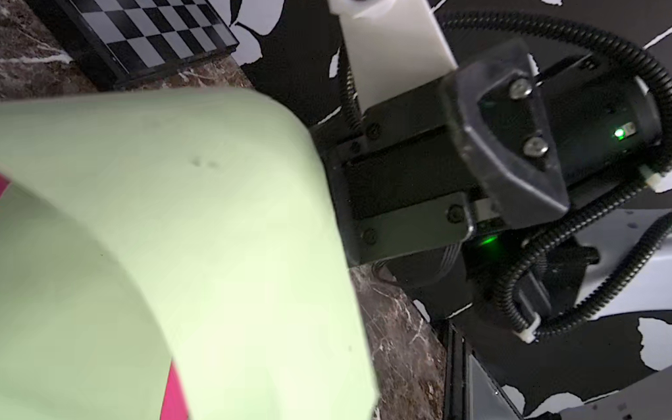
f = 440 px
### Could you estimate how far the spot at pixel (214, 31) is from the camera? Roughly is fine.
59 centimetres

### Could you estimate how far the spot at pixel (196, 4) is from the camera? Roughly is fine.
59 centimetres

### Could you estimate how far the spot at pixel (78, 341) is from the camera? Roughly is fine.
26 centimetres

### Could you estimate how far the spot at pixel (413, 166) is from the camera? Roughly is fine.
18 centimetres

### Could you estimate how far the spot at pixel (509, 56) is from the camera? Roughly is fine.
17 centimetres

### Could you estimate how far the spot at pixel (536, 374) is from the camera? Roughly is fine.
82 centimetres

